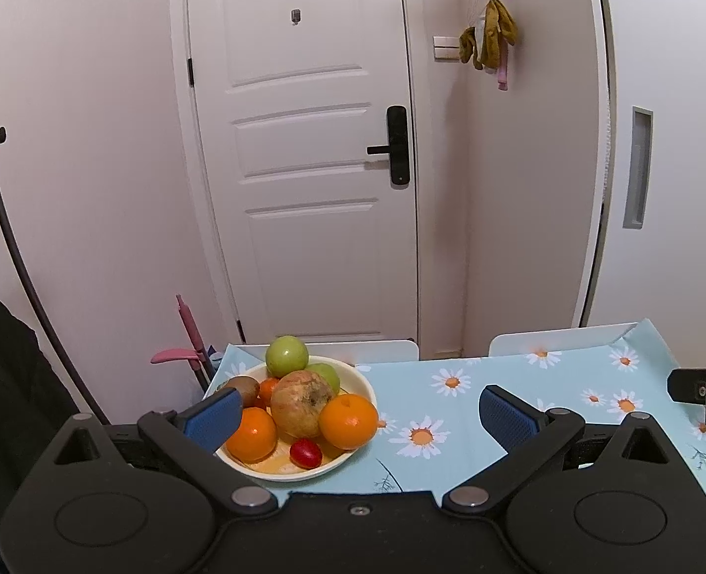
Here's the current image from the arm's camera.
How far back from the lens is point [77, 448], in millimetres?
Depth: 71 millimetres.
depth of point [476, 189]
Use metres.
I'd estimate 1.14 metres.
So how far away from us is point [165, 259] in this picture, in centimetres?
It's roughly 110 centimetres from the lens.
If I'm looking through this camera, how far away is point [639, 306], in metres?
Estimated at 0.54 metres.
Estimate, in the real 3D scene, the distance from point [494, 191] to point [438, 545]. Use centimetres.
Somewhere around 103 centimetres.
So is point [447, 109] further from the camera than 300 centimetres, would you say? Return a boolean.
false
